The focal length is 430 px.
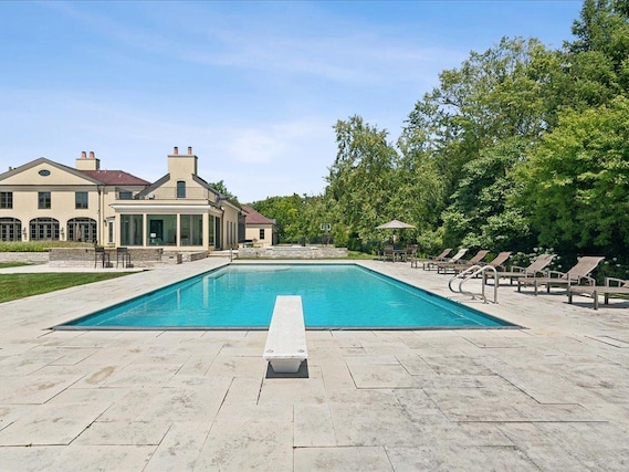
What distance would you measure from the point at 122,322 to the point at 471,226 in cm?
1598

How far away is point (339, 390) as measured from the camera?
156 inches

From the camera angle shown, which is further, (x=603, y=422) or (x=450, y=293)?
(x=450, y=293)

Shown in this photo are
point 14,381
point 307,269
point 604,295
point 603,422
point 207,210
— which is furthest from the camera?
point 207,210

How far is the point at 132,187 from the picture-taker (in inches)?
1405

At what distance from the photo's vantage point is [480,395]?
3894 millimetres

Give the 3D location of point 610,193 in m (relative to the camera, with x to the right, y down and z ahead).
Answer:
(7.47, -1.06, 11.07)

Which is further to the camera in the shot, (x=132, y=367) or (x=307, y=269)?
(x=307, y=269)

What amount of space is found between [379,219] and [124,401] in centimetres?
2855

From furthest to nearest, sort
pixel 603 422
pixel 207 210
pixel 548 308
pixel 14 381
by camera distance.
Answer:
pixel 207 210 → pixel 548 308 → pixel 14 381 → pixel 603 422

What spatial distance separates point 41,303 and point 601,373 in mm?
9800

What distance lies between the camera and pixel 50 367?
4595mm

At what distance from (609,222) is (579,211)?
5.46 ft

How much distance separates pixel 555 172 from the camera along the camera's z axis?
517 inches

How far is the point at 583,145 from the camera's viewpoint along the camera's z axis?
1258 cm

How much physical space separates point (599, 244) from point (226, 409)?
13780mm

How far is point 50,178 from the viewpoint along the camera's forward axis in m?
34.8

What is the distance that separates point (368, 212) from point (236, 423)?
28833mm

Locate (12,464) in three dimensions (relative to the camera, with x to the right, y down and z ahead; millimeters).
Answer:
(-1840, 1395, 2574)

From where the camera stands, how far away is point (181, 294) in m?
12.7

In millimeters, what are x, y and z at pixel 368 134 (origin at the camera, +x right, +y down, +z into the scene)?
(4219, -7955, 33784)

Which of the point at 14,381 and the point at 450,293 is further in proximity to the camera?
the point at 450,293

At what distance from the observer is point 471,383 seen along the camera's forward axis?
4231 mm
